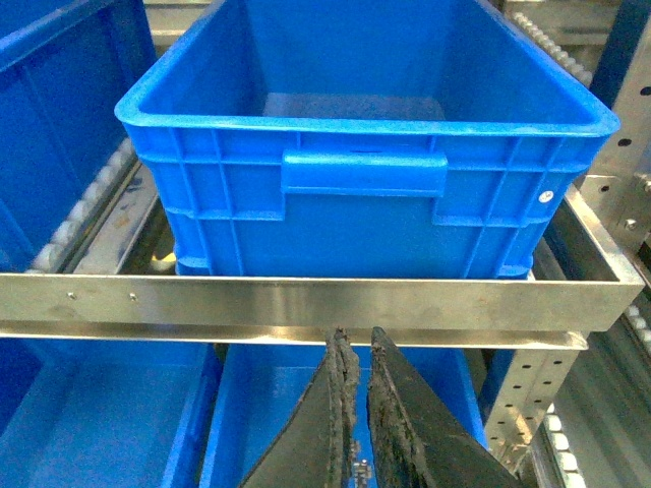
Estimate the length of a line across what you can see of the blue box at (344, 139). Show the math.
True size: about 30.6 cm
Edges: (132, 139), (605, 139)
Size in pixels = 605 - 132 = 473 px
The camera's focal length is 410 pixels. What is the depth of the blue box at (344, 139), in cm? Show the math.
Depth = focal length * true size / size in pixels = 410 * 30.6 / 473 = 26.5 cm
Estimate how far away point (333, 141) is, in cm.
25.4
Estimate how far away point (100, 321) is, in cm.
39.3
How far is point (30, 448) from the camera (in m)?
0.764
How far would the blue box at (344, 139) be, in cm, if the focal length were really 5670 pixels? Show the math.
Depth = focal length * true size / size in pixels = 5670 * 30.6 / 473 = 366.8 cm
